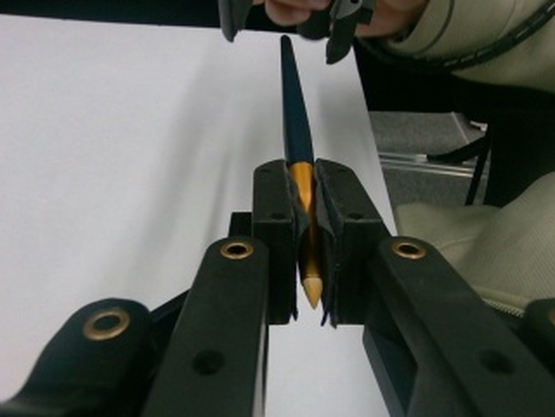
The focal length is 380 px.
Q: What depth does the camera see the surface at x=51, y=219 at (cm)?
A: 24.4
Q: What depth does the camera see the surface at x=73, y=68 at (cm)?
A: 39.6
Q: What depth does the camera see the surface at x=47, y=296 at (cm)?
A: 20.5
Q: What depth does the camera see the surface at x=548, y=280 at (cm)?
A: 22.0
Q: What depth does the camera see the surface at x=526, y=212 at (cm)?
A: 27.9
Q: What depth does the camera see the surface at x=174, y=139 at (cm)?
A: 31.6
